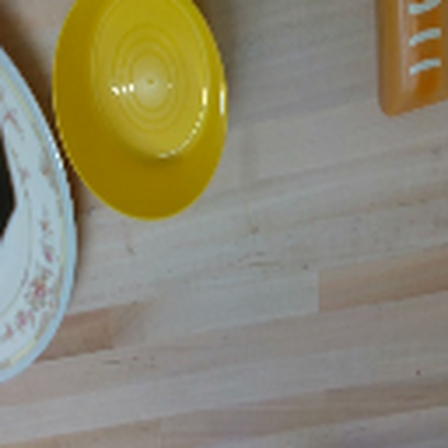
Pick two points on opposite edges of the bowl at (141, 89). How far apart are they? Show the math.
Physical size ≈ 12.1 cm
Edge pixels: (57, 110), (225, 110)
Apparent size = 225 − 57 = 168 px
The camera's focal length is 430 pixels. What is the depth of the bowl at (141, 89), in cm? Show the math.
Depth = focal length × physical size / apparent size = 430 × 12.1 / 168 = 31.0 cm
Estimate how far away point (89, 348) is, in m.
0.422
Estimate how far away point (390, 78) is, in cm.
30.8
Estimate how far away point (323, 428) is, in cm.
46.0
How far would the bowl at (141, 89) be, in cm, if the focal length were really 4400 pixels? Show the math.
Depth = focal length × physical size / apparent size = 4400 × 12.1 / 168 = 316.9 cm
